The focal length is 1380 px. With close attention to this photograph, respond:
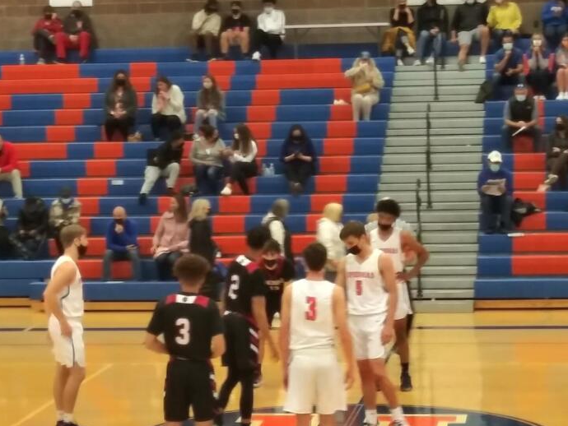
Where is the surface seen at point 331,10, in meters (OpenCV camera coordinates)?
(0.92, -3.95, 27.03)

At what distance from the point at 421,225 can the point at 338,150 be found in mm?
2440

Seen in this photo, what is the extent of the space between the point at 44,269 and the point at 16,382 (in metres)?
6.88

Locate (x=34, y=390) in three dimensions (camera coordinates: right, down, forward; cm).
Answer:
(-253, 179, 1380)

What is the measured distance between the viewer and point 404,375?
525 inches

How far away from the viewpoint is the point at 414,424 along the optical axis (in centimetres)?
1180

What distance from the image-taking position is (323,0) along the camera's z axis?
27053 millimetres

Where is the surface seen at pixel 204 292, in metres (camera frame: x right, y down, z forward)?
(-0.69, 0.69, 11.93)

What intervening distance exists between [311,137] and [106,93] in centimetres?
370

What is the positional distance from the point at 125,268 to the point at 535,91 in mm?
7837

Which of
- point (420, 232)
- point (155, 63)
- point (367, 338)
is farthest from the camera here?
point (155, 63)

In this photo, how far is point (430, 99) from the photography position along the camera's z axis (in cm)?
2466

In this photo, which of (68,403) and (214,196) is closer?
(68,403)

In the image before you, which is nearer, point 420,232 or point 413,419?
point 413,419

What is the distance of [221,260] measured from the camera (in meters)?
20.7

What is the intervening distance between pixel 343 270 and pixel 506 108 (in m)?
12.5

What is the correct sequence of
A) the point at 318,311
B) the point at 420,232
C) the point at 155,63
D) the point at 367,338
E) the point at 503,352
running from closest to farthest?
the point at 318,311
the point at 367,338
the point at 503,352
the point at 420,232
the point at 155,63

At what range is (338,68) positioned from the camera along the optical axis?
25202 mm

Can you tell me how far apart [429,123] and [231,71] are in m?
4.48

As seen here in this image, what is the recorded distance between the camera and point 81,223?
21693mm

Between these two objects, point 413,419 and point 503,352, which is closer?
point 413,419

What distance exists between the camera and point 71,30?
26.7 meters

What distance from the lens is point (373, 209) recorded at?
21768mm
